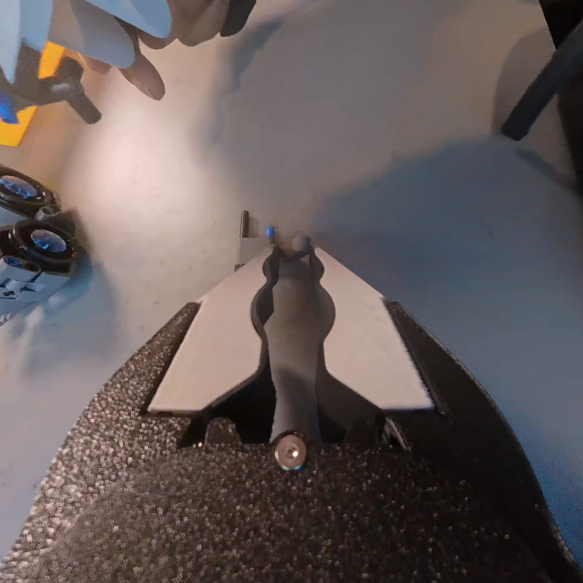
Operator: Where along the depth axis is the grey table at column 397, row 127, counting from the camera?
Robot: Depth: 0.166 m.
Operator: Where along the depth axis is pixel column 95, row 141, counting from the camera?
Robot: Depth: 0.202 m.
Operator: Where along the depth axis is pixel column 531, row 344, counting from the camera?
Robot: Depth: 0.133 m.
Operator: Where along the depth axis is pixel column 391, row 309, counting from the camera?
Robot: Depth: 0.093 m.
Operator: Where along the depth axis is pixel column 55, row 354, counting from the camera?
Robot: Depth: 0.174 m.
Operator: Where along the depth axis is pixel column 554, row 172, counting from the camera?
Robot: Depth: 0.145 m.
